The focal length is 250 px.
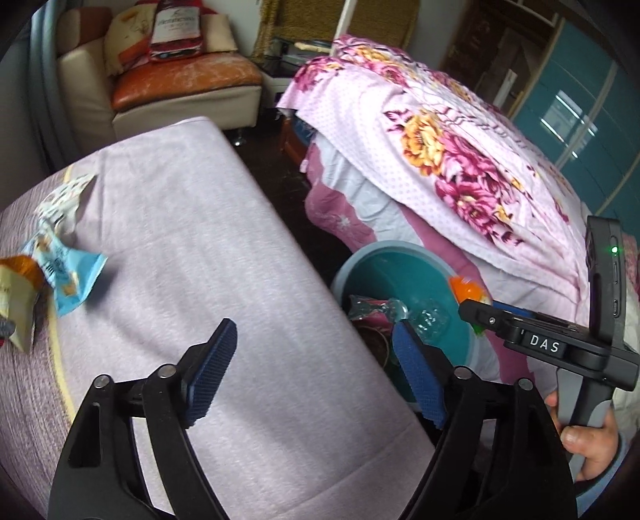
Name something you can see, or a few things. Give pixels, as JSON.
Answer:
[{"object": "orange-and-white packet", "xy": [20, 296]}, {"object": "white printed scrap", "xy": [64, 200]}, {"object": "light-blue wrapper", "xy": [68, 276]}]

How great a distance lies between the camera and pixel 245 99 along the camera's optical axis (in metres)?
0.846

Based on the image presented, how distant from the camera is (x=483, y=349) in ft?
1.178

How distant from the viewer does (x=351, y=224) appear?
611 mm

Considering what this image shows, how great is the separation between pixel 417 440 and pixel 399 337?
0.131 meters

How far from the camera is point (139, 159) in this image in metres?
0.248

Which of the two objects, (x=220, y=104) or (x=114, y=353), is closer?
(x=114, y=353)

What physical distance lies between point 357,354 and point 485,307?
0.111 meters

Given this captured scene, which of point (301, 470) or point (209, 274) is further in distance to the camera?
point (209, 274)

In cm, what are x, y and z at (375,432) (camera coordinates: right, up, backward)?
(4.7, -13.2, -15.1)

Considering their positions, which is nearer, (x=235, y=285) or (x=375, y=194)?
(x=235, y=285)

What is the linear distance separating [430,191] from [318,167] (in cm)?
35.0

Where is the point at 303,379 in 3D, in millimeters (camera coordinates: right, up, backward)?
(-7, -88, -166)

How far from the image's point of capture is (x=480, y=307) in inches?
6.34

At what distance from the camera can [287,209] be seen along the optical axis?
96.0 centimetres

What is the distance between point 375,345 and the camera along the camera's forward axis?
36.3 cm

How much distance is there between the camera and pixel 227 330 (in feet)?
0.332

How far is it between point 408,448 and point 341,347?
10.9 centimetres
